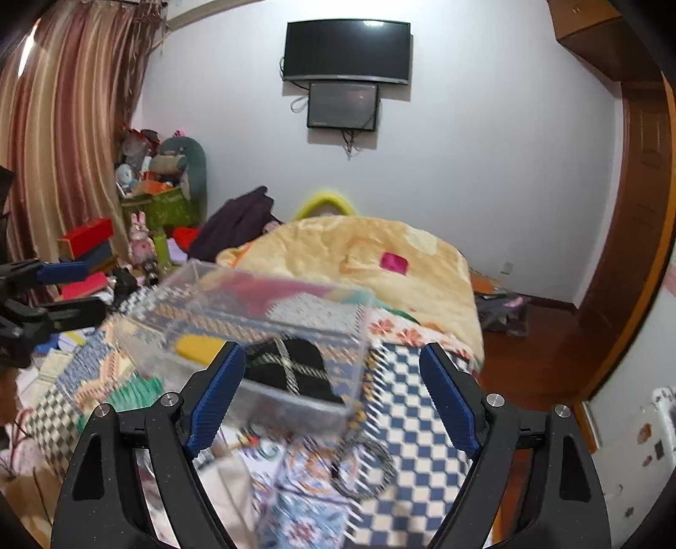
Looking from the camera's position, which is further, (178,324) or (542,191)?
(542,191)

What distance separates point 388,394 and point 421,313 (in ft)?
1.18

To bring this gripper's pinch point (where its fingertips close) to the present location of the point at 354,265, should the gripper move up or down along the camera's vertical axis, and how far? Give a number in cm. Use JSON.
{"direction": "up", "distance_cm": 7.7}

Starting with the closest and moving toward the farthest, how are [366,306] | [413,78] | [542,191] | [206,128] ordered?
[366,306]
[413,78]
[542,191]
[206,128]

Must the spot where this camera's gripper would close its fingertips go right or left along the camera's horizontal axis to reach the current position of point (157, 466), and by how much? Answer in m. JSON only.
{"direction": "left", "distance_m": 0.044}

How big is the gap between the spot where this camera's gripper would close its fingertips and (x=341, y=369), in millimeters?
169

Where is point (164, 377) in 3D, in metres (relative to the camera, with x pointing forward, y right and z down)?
(0.224, -0.176, 0.104)

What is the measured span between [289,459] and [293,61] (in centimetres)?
171.7

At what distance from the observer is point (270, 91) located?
4.236 feet

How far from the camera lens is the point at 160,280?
875 mm

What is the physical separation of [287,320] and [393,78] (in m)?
1.42

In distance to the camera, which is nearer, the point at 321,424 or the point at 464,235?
the point at 321,424

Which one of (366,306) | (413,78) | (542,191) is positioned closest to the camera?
(366,306)

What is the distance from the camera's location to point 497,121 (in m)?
1.10

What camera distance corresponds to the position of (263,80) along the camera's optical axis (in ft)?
4.11

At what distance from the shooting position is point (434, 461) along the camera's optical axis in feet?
0.61

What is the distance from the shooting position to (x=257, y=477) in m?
0.17

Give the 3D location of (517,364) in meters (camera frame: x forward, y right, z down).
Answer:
(1.079, 0.997, 0.449)

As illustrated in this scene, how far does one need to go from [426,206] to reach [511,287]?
0.91 m

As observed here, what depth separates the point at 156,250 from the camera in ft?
3.14

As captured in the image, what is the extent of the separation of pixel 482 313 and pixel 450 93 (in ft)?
4.21

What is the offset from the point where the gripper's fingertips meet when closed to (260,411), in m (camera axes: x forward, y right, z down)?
(0.070, -0.061, 0.076)

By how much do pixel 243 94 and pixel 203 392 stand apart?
1830 mm

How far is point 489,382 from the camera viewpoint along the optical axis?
100.0 cm

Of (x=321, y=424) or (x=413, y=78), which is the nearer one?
(x=321, y=424)

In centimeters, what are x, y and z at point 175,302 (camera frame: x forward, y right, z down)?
(30.3, -20.4, 2.9)

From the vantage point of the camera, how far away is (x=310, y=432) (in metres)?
0.20
